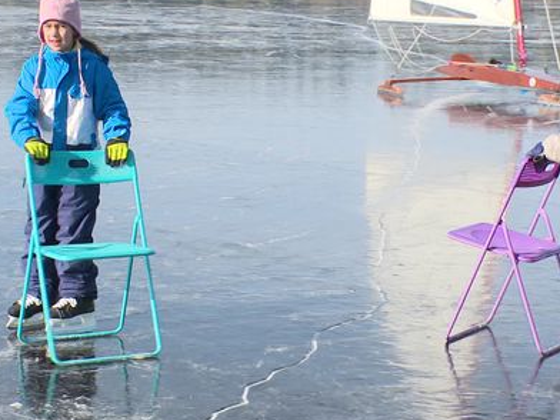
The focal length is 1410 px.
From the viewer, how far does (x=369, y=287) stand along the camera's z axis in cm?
729

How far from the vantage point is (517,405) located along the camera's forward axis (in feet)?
17.8

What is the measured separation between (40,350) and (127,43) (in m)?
19.7

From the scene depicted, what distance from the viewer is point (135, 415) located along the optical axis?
17.1 ft

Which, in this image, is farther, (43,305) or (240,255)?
(240,255)

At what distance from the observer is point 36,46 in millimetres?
23804

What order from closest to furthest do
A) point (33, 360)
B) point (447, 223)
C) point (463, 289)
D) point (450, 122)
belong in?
point (33, 360) < point (463, 289) < point (447, 223) < point (450, 122)

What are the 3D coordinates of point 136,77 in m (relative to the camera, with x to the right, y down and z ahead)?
(-1.89, -1.74, 18.56)

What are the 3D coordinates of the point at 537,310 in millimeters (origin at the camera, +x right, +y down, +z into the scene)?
(1251, 489, 6864)

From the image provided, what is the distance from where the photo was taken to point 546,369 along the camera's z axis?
19.4 ft

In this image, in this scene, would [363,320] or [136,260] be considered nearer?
[363,320]

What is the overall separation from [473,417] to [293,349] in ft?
3.68

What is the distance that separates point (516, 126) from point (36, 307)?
9012 mm

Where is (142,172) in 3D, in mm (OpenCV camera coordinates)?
(-1069, -294, 10933)

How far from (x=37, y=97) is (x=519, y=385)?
241 centimetres

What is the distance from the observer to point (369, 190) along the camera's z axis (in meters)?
10.3

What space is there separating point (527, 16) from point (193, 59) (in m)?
21.6

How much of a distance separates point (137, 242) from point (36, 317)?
175cm

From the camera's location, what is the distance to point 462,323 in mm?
6596

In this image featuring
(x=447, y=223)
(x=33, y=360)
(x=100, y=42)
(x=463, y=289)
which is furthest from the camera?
(x=100, y=42)

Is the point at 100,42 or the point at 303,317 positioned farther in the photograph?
the point at 100,42

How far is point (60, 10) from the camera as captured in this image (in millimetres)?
6121

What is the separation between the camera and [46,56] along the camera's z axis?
6.20m
